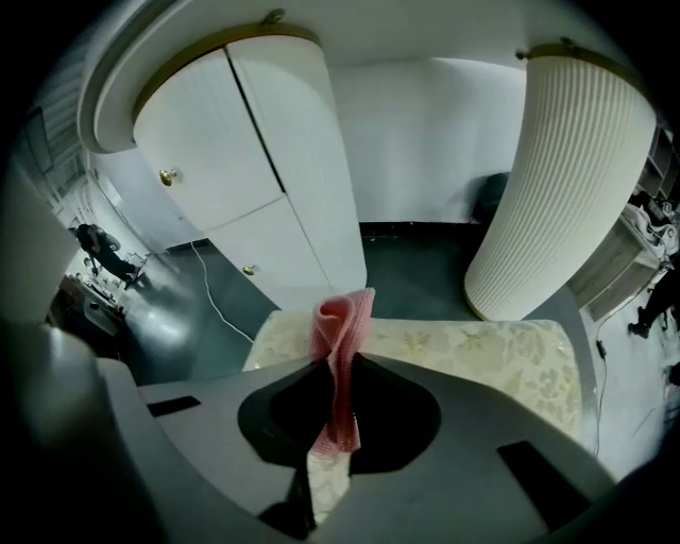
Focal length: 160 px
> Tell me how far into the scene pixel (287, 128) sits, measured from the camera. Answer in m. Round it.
0.17 m or so.
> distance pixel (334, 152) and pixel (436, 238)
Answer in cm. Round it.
Roughly 69 cm.
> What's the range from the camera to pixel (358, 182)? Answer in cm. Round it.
About 63 cm.
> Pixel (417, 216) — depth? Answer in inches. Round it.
27 in from the camera.
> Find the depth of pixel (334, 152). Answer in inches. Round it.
Pixel (334, 152) sits about 11 in away.
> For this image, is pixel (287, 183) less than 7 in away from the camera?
No
